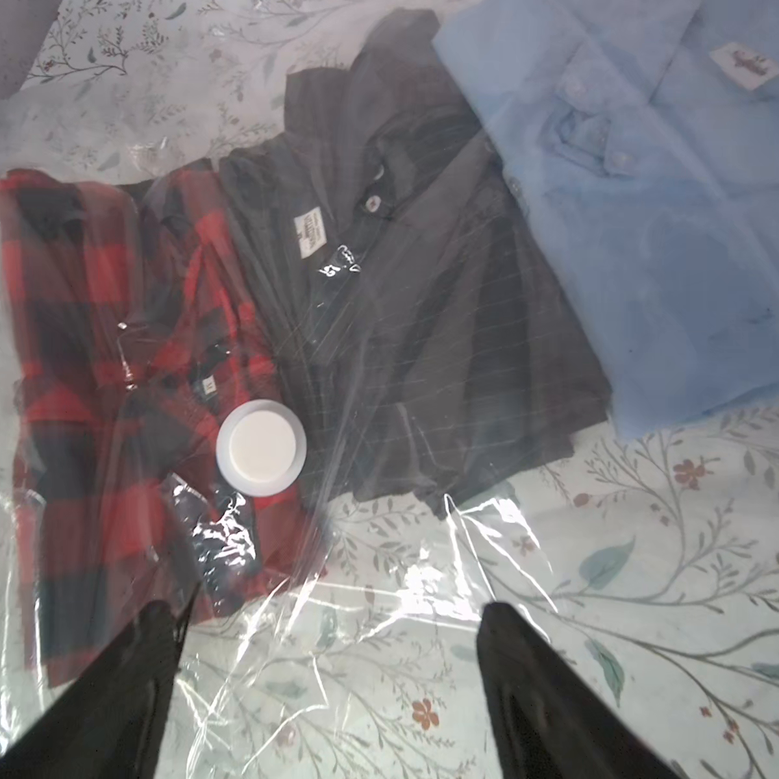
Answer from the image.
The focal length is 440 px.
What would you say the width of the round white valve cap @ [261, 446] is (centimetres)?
Something like 5.3 centimetres.
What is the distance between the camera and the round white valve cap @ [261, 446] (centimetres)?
It's about 25.6 centimetres away.
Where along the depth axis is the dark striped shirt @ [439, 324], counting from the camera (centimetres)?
About 27.1 centimetres.
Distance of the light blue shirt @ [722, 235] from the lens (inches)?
9.3 inches.
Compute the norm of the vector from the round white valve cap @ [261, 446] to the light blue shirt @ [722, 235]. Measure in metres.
roughly 0.276 metres
